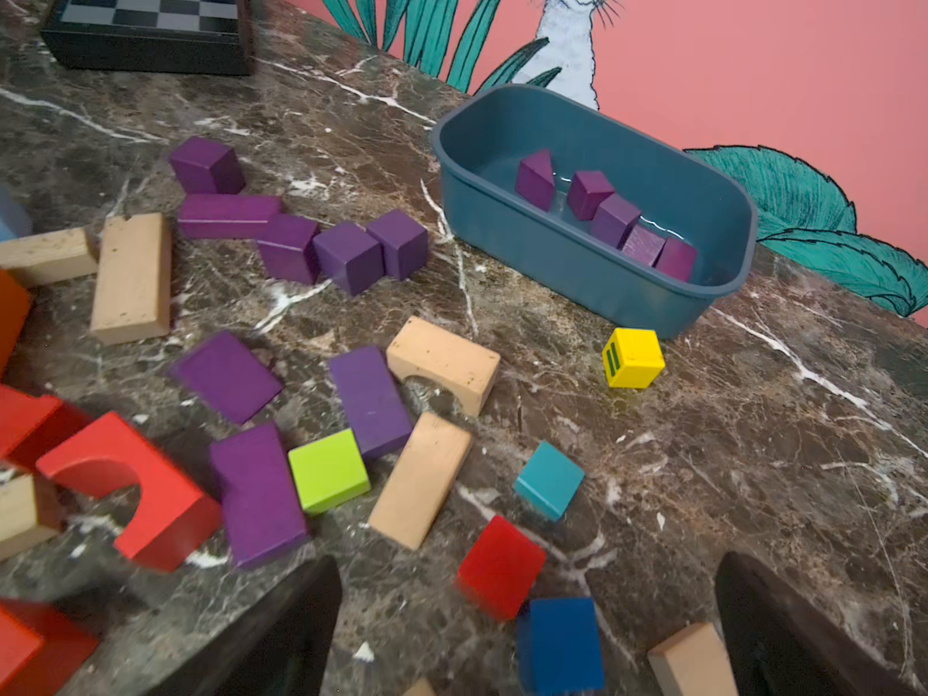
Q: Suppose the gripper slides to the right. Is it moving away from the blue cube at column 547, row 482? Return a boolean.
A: false
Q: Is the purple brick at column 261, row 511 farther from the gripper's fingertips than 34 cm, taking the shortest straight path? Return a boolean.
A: false
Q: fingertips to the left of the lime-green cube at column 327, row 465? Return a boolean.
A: false
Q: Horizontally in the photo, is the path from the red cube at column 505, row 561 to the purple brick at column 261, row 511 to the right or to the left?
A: left
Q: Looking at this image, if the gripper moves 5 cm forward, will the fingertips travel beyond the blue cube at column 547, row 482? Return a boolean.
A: false
